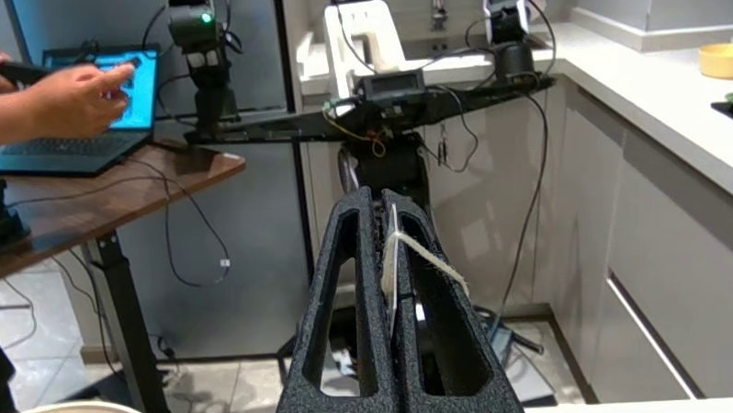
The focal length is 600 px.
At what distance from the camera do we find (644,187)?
114.3 cm

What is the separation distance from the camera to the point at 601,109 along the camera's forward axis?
1.327 m

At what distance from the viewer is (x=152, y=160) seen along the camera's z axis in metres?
1.170

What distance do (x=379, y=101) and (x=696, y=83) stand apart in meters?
0.615

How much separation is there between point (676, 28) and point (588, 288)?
2.087 ft

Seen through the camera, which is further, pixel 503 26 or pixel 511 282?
pixel 511 282

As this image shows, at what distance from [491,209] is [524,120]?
0.268 meters

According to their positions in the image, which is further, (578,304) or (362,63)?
(578,304)

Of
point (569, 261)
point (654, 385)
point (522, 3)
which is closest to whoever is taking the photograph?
point (654, 385)

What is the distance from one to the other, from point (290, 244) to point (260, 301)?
0.700 feet

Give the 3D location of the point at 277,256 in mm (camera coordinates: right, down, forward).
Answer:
(-262, 148, 1746)

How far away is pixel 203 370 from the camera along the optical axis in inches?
71.13

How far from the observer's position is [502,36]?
4.497ft

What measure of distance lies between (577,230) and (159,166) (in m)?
1.010

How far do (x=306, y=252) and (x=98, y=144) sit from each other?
70.5cm

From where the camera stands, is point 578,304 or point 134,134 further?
point 578,304

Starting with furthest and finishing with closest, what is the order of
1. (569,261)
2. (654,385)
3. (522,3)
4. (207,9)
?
(569,261)
(522,3)
(654,385)
(207,9)

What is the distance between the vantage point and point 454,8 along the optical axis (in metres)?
1.956

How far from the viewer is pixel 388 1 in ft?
6.285

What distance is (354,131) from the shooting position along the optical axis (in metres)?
1.231

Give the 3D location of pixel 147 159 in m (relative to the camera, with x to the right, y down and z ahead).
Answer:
(-0.436, -0.092, 1.171)

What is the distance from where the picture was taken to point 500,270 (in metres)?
1.838

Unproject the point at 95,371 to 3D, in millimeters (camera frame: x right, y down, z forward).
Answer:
(-834, 507, 1764)
